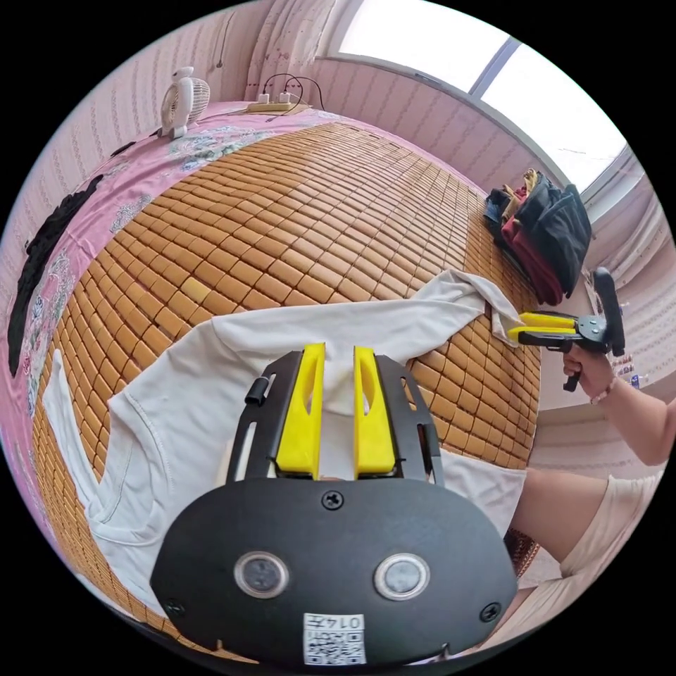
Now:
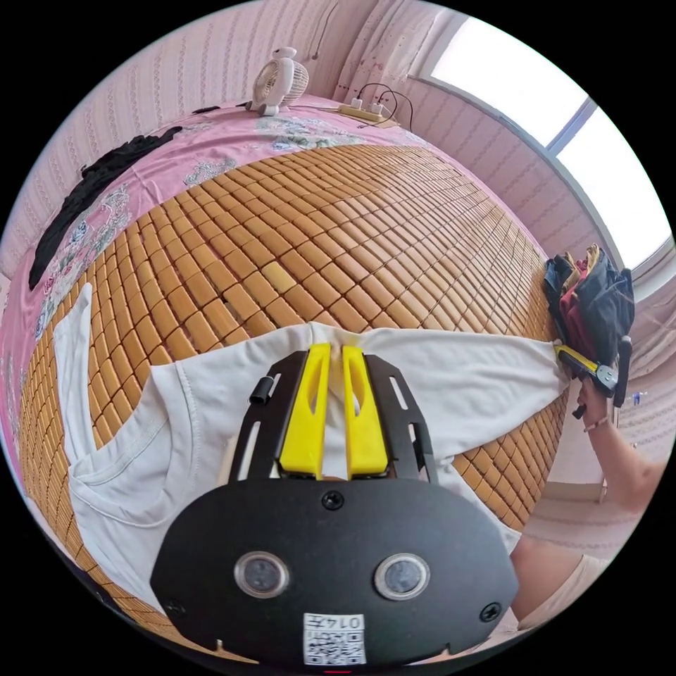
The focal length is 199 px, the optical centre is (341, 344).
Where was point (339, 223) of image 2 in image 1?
[243, 222]
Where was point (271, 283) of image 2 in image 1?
[190, 297]
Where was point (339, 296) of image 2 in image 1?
[249, 288]
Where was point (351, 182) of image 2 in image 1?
[255, 178]
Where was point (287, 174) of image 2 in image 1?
[195, 192]
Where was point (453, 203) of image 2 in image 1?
[366, 166]
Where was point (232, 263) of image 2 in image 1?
[157, 290]
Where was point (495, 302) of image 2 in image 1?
[423, 248]
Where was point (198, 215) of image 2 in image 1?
[126, 257]
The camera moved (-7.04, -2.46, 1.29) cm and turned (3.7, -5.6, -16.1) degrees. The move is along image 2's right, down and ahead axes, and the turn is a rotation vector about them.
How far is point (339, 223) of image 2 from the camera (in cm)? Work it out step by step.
Match in image 1: (243, 222)
Lens distortion: too large to triangulate
Depth ~ 27.8 cm
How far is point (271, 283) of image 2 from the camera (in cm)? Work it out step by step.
Match in image 1: (190, 297)
Lens distortion: too large to triangulate
Depth ~ 22.1 cm
